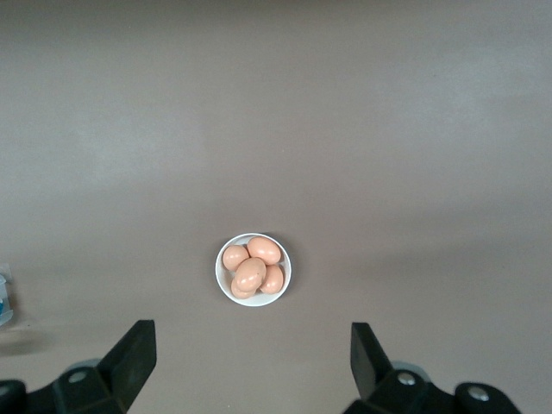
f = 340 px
- range the surface at (210, 309) to the surface at (366, 334): 0.494 metres
- the surface at (290, 103) depth value: 0.537 metres
- the surface at (177, 66) / the surface at (233, 290) distance: 0.368 metres
- the surface at (366, 334) camera distance: 0.133 metres
